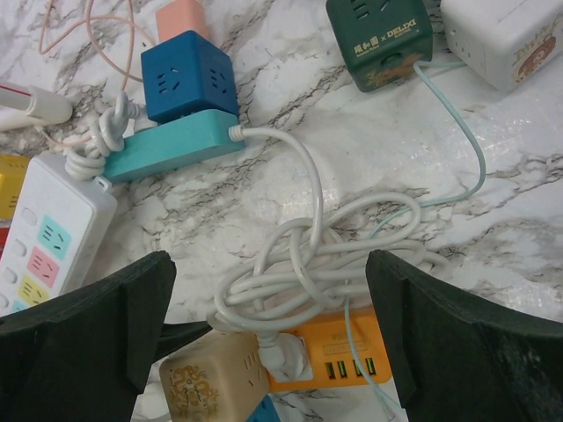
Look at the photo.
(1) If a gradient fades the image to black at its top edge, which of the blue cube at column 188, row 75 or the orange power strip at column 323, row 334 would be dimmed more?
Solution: The blue cube.
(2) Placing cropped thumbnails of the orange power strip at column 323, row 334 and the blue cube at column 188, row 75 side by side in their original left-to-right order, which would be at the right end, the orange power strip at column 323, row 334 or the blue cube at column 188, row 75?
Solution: The orange power strip.
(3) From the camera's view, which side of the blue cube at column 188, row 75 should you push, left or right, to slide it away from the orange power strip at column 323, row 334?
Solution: Right.
